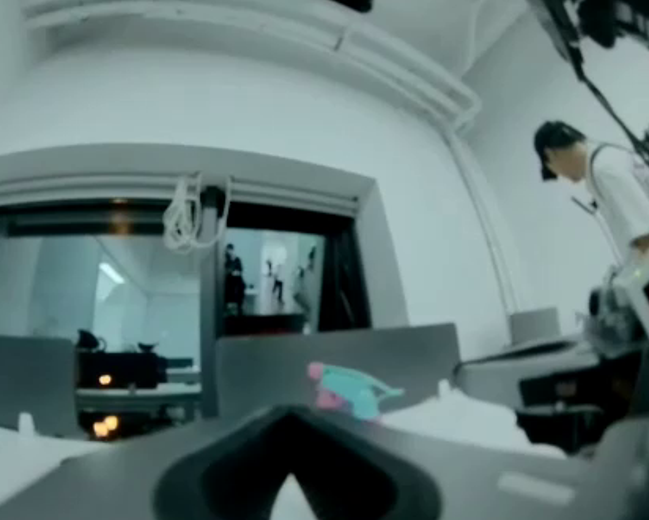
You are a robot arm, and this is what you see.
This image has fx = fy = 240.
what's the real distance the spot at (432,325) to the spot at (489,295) Looks like 1.000 m.
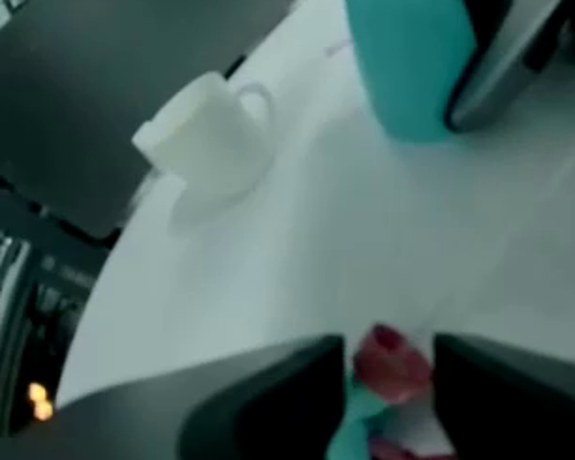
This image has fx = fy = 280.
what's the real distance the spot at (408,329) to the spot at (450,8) Looks like 0.163 m.
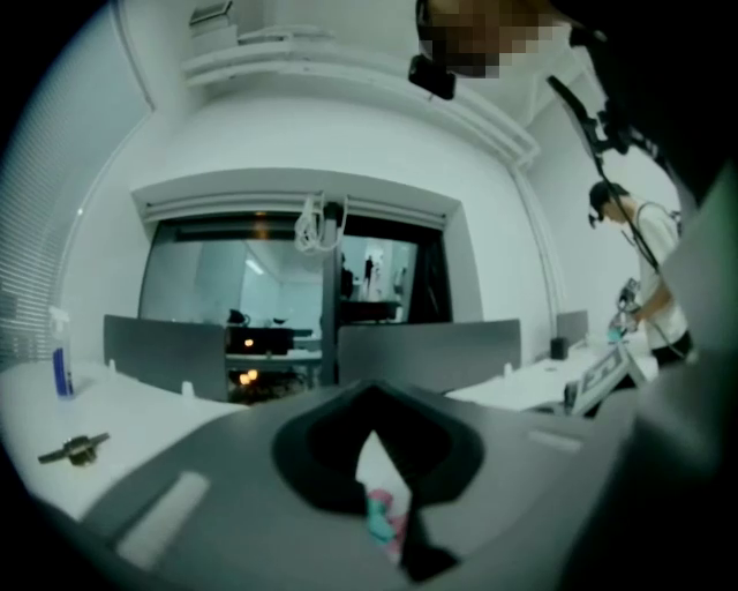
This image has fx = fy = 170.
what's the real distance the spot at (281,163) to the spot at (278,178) Looks like 0.081 m.
